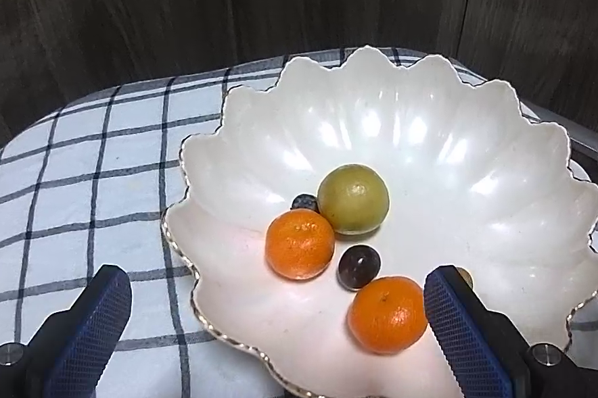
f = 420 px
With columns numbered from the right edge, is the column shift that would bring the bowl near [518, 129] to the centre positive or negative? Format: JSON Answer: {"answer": "positive"}
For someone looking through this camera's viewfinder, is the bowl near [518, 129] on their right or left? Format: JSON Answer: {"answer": "right"}
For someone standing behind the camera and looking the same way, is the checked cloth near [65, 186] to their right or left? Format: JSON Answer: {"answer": "left"}
